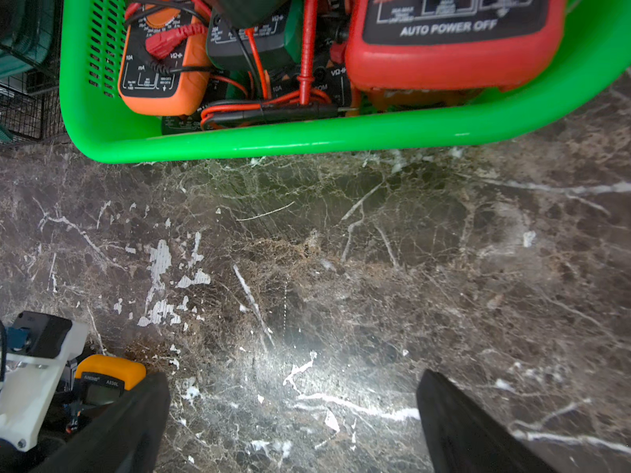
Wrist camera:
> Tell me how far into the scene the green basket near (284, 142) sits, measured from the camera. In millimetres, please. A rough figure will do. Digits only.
151
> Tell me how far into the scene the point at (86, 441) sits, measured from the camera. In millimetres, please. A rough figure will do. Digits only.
59
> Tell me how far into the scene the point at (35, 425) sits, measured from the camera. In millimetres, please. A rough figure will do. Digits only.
192
